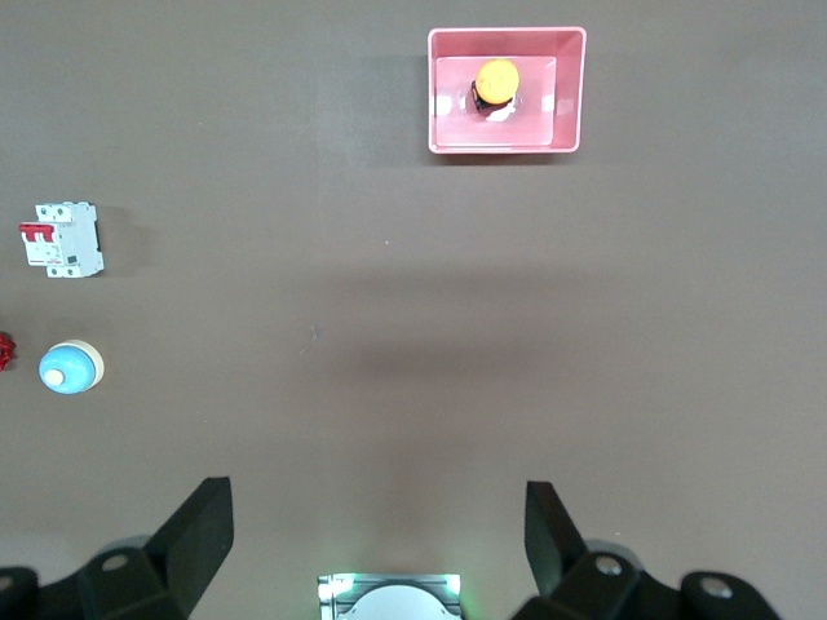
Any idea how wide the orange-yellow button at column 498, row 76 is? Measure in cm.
3.8 centimeters
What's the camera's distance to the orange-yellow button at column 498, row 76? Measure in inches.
17.7 inches
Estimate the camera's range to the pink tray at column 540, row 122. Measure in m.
0.532 meters
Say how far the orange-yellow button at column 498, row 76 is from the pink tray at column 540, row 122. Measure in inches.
4.0 inches
